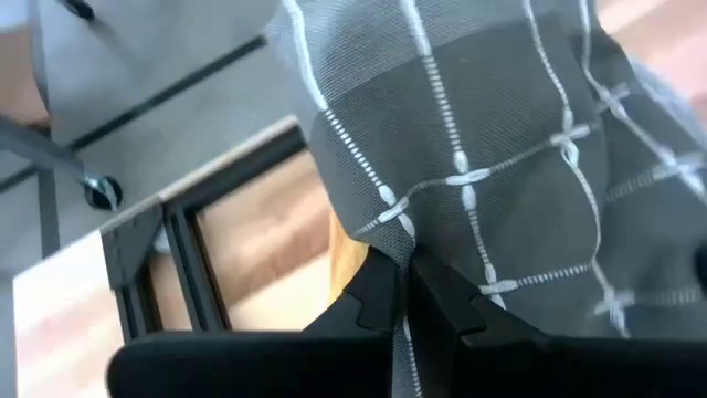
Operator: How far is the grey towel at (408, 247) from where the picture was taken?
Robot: 3.8 inches
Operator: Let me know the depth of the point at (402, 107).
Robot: 3.9 inches
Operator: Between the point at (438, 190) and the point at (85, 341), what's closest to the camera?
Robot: the point at (438, 190)
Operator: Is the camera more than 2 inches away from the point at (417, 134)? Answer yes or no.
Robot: yes
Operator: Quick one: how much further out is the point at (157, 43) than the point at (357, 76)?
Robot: 62.7 inches
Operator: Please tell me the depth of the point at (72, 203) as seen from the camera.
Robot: 56.0 inches
